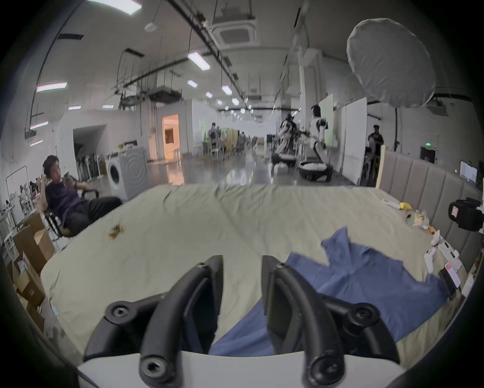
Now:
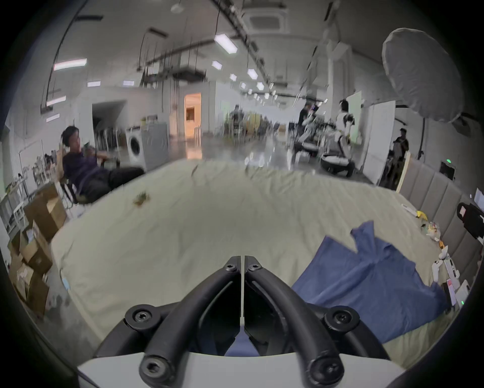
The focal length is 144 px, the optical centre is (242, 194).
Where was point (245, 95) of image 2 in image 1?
[222, 112]
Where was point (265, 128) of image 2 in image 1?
[243, 144]
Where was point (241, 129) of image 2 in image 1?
[219, 148]
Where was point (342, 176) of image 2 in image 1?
[321, 182]
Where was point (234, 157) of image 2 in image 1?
[214, 177]
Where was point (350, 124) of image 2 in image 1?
[324, 128]
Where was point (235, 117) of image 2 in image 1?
[212, 135]
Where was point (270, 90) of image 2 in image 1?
[245, 104]
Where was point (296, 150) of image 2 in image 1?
[274, 162]
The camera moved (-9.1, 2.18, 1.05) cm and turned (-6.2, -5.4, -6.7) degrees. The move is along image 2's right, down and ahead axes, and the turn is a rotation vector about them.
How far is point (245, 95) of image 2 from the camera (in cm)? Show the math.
In image 1: (222, 112)
Lens distortion: too large to triangulate
Depth by eye ≈ 602.0 cm
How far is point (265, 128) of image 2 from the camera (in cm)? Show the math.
In image 1: (243, 144)
Lens distortion: too large to triangulate
Depth by eye ≈ 624.1 cm
